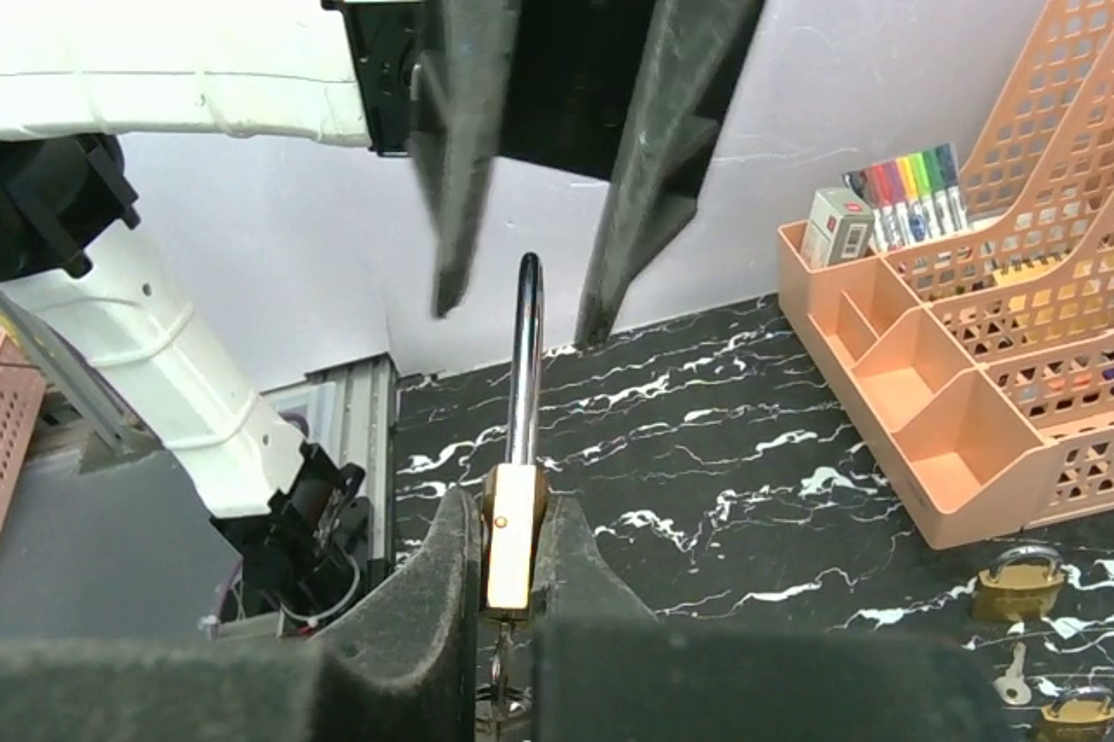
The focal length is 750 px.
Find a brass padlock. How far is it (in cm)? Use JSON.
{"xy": [1017, 587], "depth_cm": 46.2}
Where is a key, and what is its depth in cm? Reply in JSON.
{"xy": [1012, 675], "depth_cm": 46.1}
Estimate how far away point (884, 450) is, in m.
0.58
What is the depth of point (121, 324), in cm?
39.9
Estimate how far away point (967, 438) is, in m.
0.57
